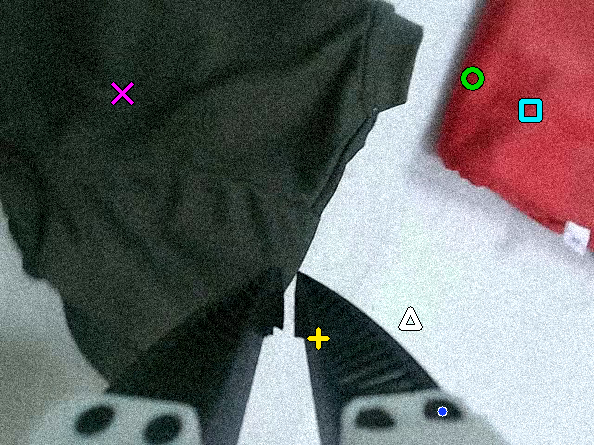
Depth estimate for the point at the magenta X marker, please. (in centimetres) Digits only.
20.1

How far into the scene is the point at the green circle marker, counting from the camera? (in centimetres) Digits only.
22.5

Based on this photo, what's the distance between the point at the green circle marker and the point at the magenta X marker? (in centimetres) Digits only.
17.9

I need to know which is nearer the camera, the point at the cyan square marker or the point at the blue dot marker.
point at the blue dot marker

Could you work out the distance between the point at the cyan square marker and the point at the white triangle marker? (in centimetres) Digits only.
12.9

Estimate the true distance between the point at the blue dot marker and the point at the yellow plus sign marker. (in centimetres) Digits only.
3.4

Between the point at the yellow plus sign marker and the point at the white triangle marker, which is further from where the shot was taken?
point at the white triangle marker

